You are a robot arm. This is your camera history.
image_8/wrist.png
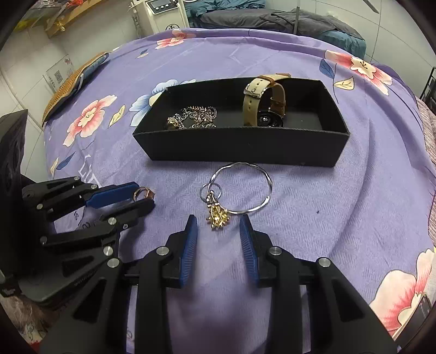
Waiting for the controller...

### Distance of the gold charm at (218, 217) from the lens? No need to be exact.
128 mm.

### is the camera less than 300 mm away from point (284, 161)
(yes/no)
Yes.

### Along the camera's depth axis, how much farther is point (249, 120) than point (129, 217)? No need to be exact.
25 mm.

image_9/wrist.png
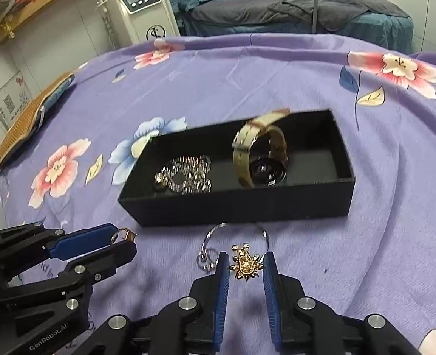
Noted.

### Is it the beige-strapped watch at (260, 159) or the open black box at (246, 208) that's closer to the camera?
The open black box.

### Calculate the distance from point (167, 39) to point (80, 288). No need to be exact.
671 mm.

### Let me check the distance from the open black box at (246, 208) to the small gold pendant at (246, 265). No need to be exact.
54 mm.

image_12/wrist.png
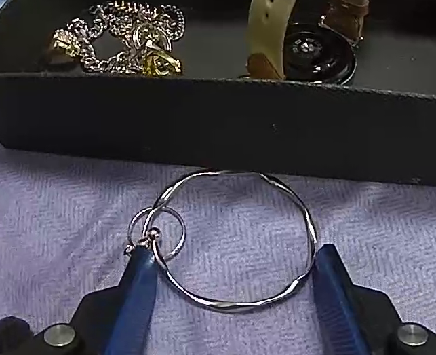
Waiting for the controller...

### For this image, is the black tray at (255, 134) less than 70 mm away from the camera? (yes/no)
No.

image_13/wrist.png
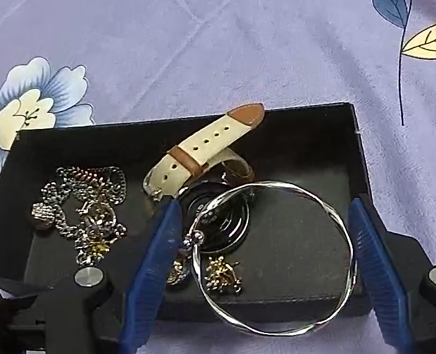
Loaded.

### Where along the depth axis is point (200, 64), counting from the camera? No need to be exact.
262 mm.

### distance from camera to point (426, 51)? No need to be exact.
218 mm.

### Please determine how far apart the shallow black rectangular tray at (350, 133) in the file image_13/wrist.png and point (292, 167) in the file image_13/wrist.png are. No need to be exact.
41 mm.

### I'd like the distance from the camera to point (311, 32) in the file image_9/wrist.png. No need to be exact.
687 mm.

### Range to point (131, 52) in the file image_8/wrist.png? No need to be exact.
501 mm.

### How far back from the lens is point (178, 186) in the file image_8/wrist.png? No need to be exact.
154 mm.

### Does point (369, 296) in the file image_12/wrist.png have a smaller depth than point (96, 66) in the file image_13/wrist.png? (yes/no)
Yes.

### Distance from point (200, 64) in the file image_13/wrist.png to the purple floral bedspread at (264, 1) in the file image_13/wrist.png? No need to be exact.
80 mm.

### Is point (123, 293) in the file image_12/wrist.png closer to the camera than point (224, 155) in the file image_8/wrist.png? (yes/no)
Yes.

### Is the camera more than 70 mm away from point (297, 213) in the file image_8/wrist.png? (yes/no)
Yes.

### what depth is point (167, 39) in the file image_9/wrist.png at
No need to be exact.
583 mm.

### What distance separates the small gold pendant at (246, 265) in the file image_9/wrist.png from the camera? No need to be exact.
126 mm.

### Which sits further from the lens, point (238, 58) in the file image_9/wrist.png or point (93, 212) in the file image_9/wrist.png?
Point (238, 58) in the file image_9/wrist.png.

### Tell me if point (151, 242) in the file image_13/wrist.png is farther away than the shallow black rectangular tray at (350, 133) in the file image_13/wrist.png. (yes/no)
No.

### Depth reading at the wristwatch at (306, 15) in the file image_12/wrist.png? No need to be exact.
177 mm.

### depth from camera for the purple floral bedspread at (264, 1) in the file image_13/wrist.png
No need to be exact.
279 mm.

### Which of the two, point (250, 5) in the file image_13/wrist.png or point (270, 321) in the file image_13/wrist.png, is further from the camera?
Point (250, 5) in the file image_13/wrist.png.

